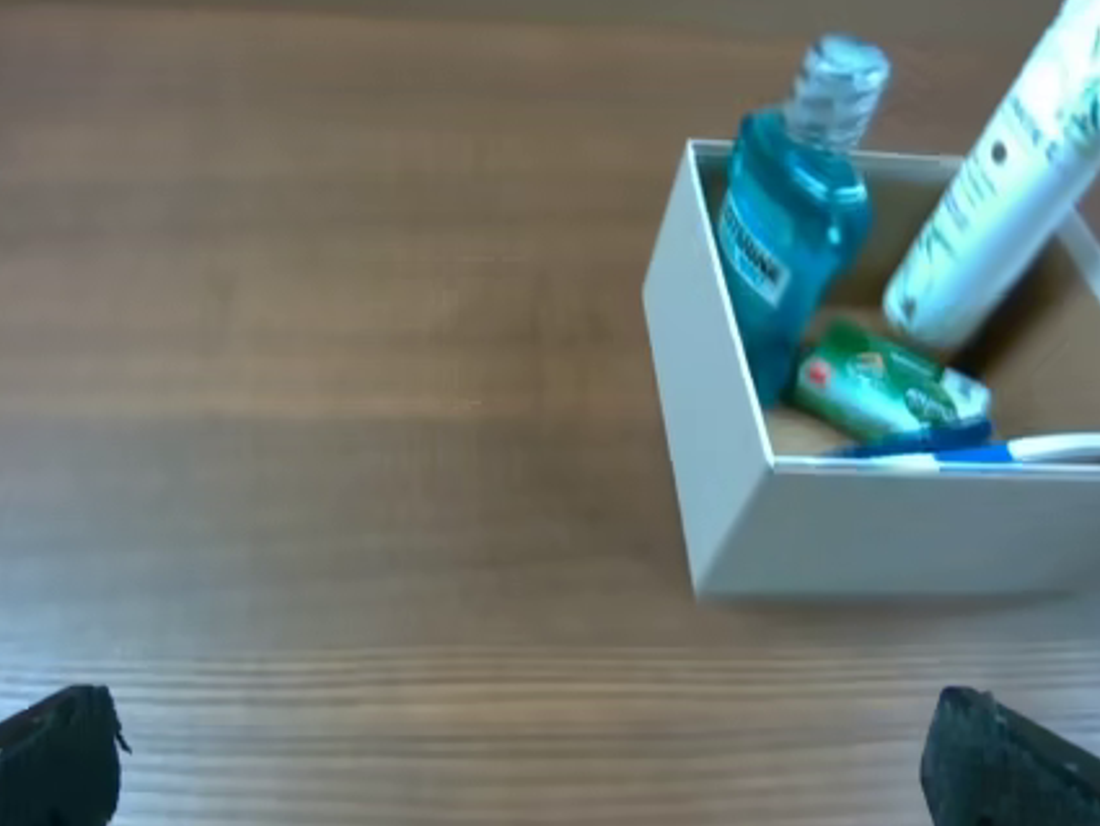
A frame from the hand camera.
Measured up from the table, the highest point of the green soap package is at 3 cm.
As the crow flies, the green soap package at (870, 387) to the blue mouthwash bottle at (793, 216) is 11 cm.
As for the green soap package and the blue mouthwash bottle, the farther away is the green soap package.
